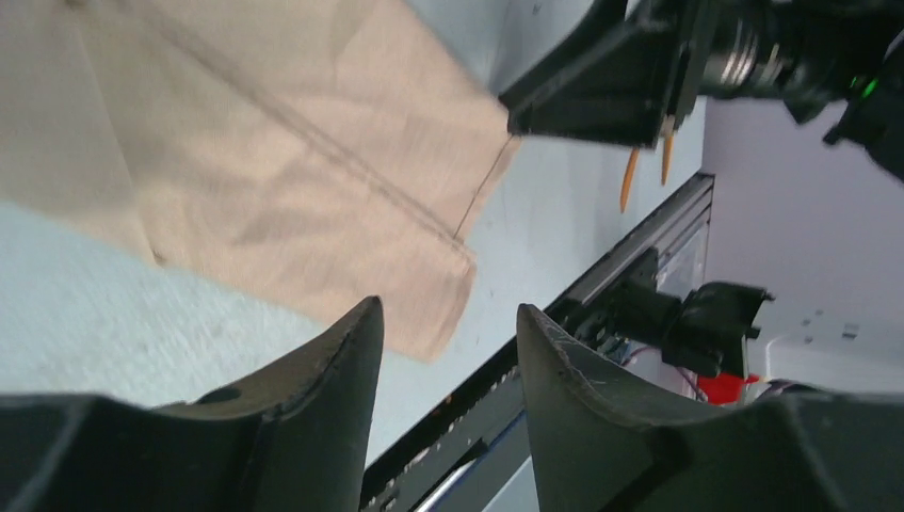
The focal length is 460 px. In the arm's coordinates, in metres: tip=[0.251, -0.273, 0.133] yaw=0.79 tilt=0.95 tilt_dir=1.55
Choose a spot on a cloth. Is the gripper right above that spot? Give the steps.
Cloth: at (318, 146)
Where the gripper would land: (279, 245)
Gap right in the image ≈ 0.026 m
Gap up in the image ≈ 0.048 m
Image right, in the arm's axes = (cos(yaw), sin(yaw)) = (cos(0.79), sin(0.79)) = (0.704, 0.710)
Image up, in the arm's axes = (-sin(yaw), cos(yaw)) = (-0.710, 0.704)
Move = gap right * image right + gap up * image up = 0.026 * (0.704, 0.710) + 0.048 * (-0.710, 0.704) = (-0.016, 0.052) m
Target = tip + move = (0.251, -0.273) + (-0.016, 0.052) = (0.235, -0.221) m
Length of the move = sqrt((-0.016)^2 + 0.052^2) = 0.054 m
Lined up (within 0.02 m)? 0.054 >= 0.02, so no
